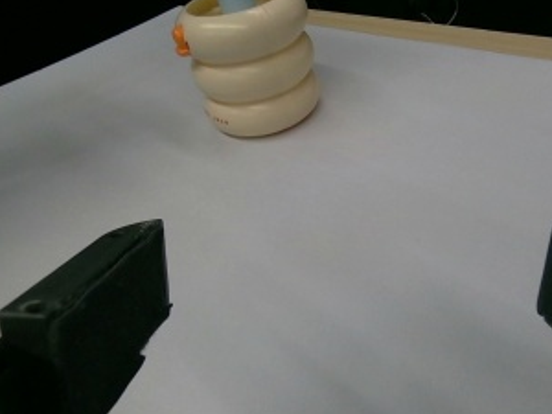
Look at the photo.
Between the spot at (376,400) and the spot at (138,341), the one that lies farther from the camera is the spot at (376,400).
A string stretched from the spot at (376,232) to the spot at (138,341) would measure 7.2 inches.
Seen from the camera, the spot at (449,6) lies at a depth of 58.2 inches.
